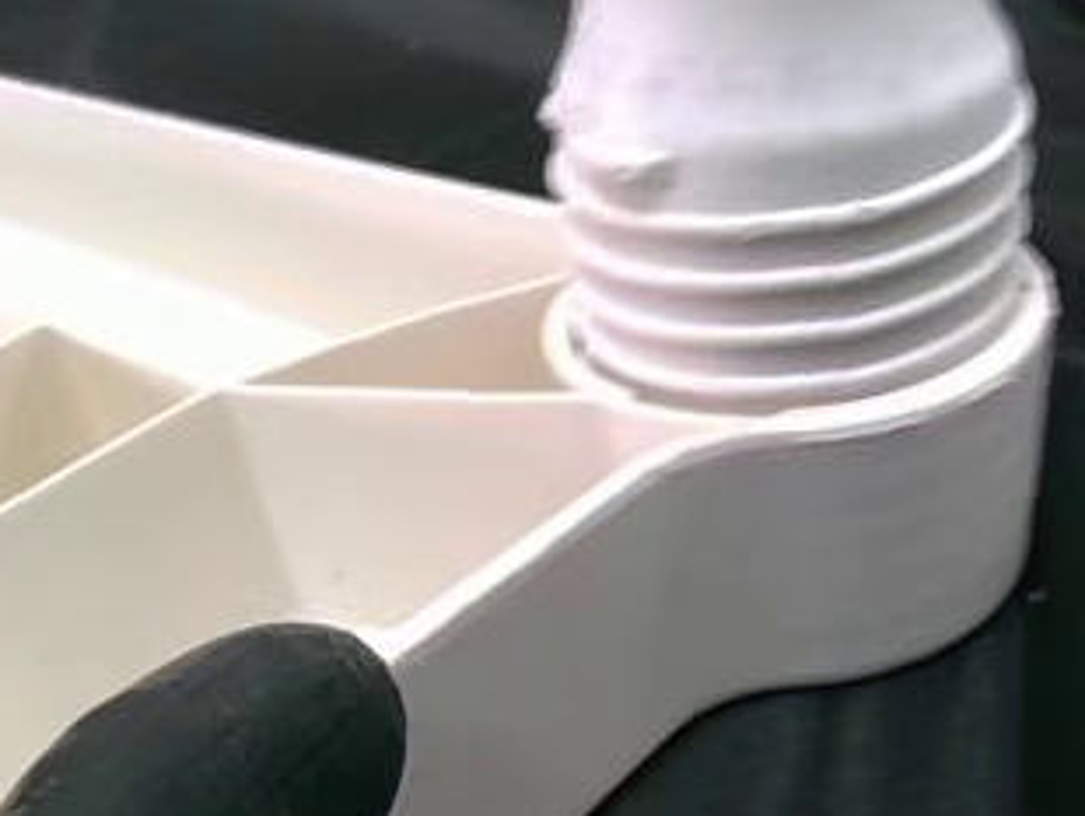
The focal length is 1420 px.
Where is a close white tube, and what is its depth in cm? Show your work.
Pixel: (789, 99)
Endpoints: (561, 61), (1016, 61)
Size in pixels = 1016 - 561 = 455 px
Actual size: about 4.5 cm
Distance from the camera = focal length * actual size / size in pixels = 1420 * 4.5 / 455 = 14.0 cm
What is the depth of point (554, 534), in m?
0.133
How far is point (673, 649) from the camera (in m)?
0.155
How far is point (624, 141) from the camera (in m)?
0.136
